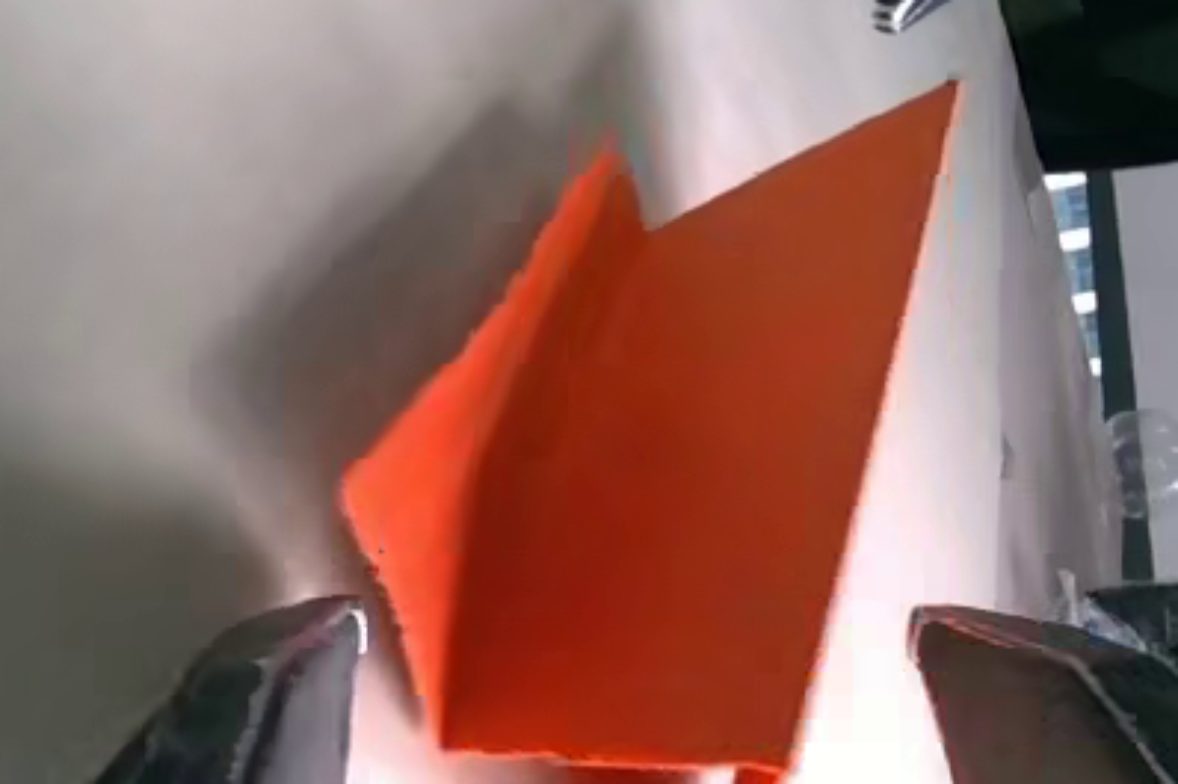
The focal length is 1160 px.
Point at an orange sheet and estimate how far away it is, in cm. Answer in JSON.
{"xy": [605, 507], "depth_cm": 13.9}
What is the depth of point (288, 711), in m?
0.08
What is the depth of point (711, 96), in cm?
22.3
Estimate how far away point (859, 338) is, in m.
0.14
